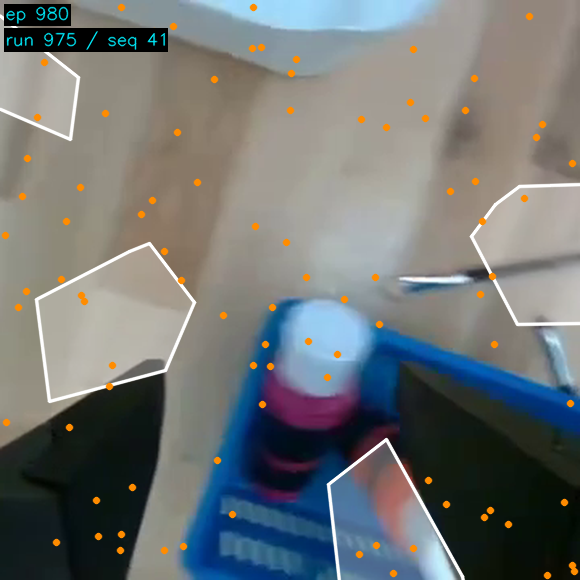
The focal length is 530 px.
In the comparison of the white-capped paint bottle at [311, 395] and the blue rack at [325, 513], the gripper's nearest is the white-capped paint bottle.
